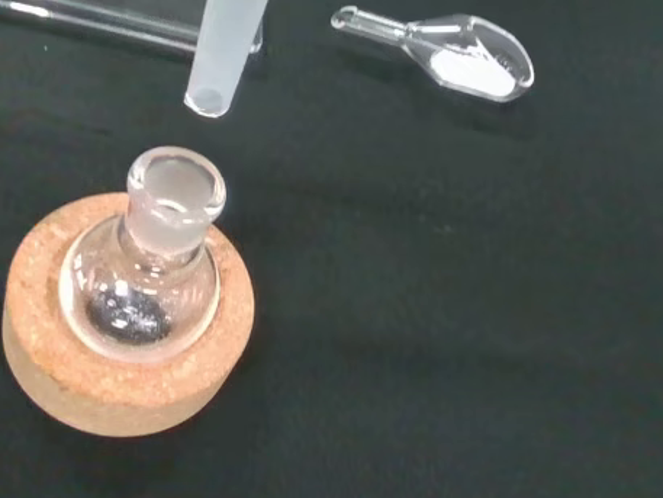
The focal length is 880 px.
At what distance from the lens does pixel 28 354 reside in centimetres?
27.1

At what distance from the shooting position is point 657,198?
0.456 metres

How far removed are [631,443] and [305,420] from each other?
0.475 feet

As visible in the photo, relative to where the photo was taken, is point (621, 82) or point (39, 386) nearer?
point (39, 386)

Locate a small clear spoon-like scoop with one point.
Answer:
(456, 48)

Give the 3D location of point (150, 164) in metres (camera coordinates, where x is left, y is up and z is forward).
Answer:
(0.050, 0.023, 0.246)

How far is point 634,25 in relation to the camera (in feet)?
1.730

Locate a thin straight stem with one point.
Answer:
(225, 42)

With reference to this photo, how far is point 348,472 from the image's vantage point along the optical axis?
1.046 feet

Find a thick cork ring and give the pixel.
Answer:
(115, 386)

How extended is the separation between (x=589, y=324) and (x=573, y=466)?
70 mm

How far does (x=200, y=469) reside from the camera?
30.1cm

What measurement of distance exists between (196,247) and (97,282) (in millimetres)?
35

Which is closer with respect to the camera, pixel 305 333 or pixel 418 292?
pixel 305 333

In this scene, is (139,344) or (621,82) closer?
(139,344)

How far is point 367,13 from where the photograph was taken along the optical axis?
1.396ft

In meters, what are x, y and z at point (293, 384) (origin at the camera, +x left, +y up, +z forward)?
(0.014, -0.050, 0.329)

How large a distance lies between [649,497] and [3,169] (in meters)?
0.283

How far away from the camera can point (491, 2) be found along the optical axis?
488 mm

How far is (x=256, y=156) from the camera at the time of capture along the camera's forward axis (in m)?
0.376
